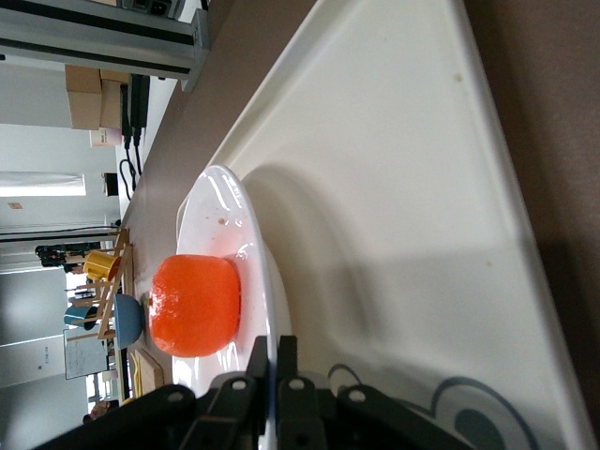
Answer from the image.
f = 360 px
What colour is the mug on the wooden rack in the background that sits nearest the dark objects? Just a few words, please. Yellow-orange
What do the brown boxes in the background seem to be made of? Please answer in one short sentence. They seem to be made of cardboard.
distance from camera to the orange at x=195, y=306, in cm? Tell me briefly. From where the picture was taken, the orange at x=195, y=306 is about 22 centimetres away.
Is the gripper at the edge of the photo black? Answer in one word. Yes
